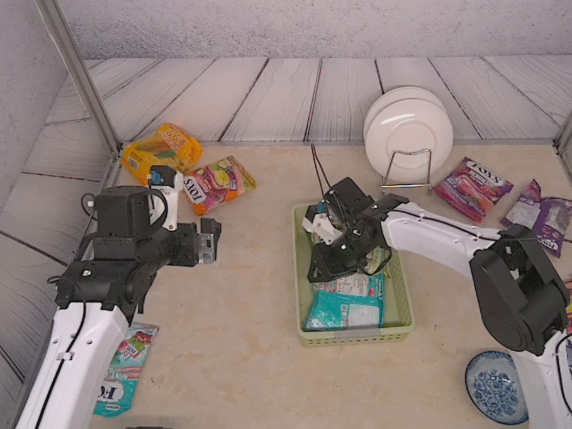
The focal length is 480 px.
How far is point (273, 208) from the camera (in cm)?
110.5
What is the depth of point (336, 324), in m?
0.893
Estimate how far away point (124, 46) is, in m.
1.057
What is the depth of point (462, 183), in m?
1.114
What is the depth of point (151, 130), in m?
1.225
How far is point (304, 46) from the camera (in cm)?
105.4
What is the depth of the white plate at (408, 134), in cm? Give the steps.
Endpoints: (364, 134), (453, 134)
Real span ≈ 19.9 cm
Apparent span = 453 - 364 = 89 px
Depth = focal length * real span / apparent span = 480 * 19.9 / 89 = 107.3 cm
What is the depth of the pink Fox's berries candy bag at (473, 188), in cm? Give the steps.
Endpoints: (452, 170), (494, 206)
Real span ≈ 12.6 cm
Apparent span = sqrt((494 - 452)^2 + (206 - 170)^2) = 55 px
Depth = focal length * real span / apparent span = 480 * 12.6 / 55 = 110.0 cm
